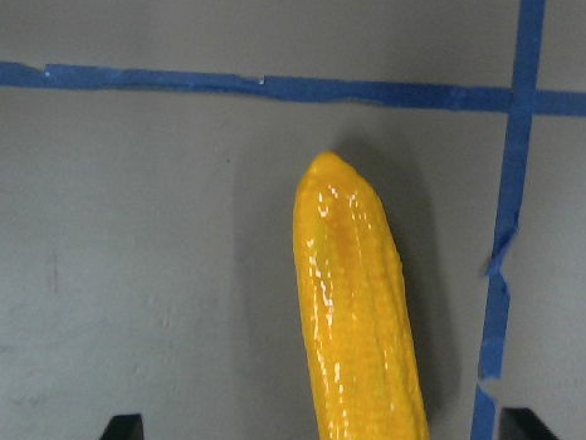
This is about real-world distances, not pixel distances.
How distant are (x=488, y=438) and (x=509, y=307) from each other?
6.2cm

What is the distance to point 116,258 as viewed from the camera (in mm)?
247

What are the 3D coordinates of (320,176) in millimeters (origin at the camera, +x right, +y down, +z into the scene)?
(10, -16, 216)

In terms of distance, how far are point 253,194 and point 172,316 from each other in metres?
0.06

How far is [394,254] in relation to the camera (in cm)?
21.8

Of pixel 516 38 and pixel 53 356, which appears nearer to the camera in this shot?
pixel 516 38

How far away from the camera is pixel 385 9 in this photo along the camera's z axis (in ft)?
0.75

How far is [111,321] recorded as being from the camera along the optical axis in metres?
0.25

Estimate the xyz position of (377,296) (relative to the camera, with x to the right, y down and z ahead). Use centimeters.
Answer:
(3.1, 2.8, 21.4)

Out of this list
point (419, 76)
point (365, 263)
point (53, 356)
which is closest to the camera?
point (365, 263)

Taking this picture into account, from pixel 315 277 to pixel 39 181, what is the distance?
122 mm

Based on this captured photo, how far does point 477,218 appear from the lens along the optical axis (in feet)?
0.81

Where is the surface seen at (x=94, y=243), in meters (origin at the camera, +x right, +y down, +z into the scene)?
(-0.084, 0.010, 0.245)

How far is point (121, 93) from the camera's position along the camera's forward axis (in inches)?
9.19

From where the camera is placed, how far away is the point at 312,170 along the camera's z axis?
0.22 metres

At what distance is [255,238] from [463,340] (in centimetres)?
10.1

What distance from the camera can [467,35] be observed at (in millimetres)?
231

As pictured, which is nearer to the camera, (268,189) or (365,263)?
(365,263)

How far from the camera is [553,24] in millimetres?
230

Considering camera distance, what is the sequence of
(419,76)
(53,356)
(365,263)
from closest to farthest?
(365,263), (419,76), (53,356)

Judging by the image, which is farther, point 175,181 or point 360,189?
point 175,181

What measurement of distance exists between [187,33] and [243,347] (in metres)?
0.13

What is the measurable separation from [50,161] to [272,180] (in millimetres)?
92
